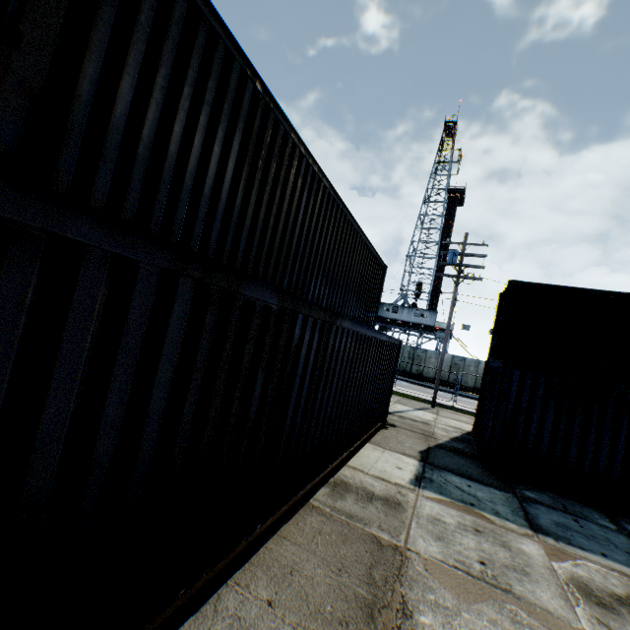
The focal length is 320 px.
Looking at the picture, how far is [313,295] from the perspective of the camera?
7395 mm

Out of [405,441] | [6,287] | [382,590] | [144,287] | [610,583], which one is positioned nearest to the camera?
[6,287]

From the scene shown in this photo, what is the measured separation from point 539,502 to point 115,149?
988cm

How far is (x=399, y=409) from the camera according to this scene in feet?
48.1

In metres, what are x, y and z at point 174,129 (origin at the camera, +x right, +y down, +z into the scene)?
(-1.53, -2.03, 3.44)

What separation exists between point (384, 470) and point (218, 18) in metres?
8.09

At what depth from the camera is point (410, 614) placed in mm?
3268

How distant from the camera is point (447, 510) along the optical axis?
573cm

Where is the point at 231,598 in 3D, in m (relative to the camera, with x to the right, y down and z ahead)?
(-0.79, 2.70, 3.01)

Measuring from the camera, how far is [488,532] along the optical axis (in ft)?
17.3

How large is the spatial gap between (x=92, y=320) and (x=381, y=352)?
7573mm

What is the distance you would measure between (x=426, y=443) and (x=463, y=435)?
3.15 metres

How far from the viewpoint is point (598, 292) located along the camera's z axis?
407 inches

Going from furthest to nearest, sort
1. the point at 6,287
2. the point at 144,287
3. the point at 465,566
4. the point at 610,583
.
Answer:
the point at 610,583 > the point at 465,566 > the point at 144,287 > the point at 6,287

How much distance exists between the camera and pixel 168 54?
324cm

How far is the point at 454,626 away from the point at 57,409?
4200mm

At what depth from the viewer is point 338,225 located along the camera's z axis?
26.3 feet

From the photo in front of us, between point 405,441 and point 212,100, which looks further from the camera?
point 405,441

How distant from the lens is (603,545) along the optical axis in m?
5.68

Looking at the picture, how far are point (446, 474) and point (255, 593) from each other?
5842mm

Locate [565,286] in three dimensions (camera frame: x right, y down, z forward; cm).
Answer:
(852, -95, 1071)

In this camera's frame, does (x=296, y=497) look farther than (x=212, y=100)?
Yes

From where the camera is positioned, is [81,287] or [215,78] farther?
[215,78]
